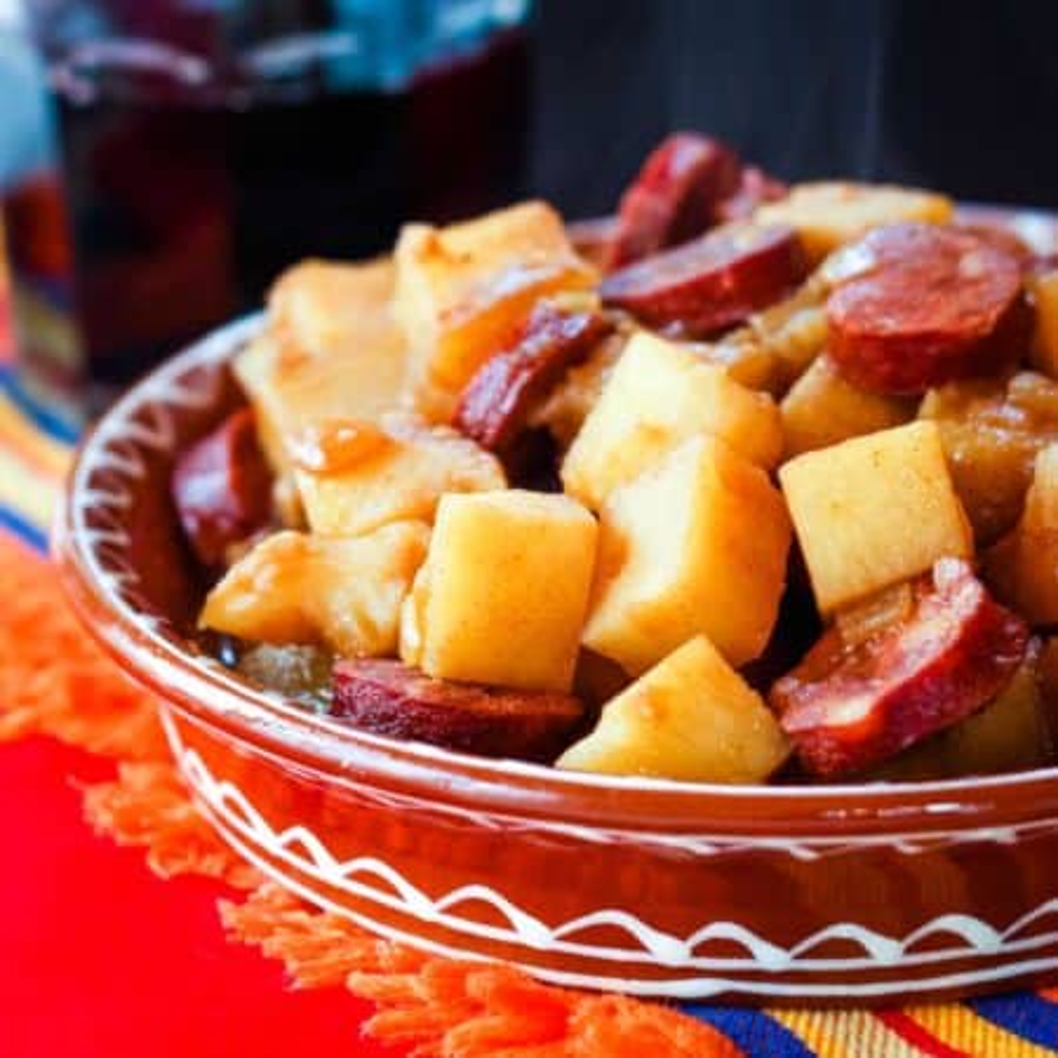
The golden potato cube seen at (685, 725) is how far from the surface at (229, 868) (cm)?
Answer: 8.5 centimeters.
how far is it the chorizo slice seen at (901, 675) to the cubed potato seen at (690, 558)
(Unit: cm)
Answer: 3.4 centimeters.
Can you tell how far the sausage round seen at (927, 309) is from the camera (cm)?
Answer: 41.2 centimeters.
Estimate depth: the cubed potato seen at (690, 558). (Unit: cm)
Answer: 38.8 centimeters.
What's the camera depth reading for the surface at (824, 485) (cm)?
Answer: 39.4 centimeters.
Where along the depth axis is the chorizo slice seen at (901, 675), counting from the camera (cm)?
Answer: 37.3 centimeters.
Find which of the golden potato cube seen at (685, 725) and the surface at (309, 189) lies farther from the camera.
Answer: The surface at (309, 189).
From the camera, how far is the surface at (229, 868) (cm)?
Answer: 42.8 centimeters.
